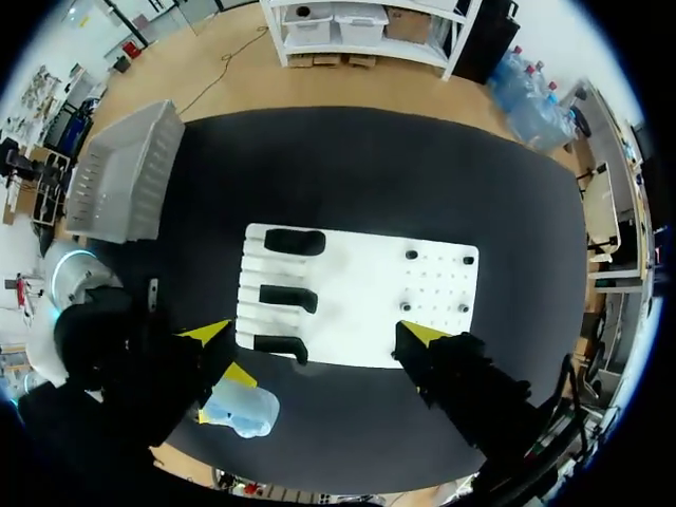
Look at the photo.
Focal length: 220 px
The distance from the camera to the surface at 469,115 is 102.6 cm.
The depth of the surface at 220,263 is 27.1 cm.
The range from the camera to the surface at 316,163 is 27.6 cm.
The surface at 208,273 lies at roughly 27.1 cm from the camera.
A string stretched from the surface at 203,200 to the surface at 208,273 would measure 10.5 cm.
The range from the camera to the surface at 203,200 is 28.5 cm.
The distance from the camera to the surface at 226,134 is 29.6 cm.
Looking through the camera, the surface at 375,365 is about 23.5 cm away.
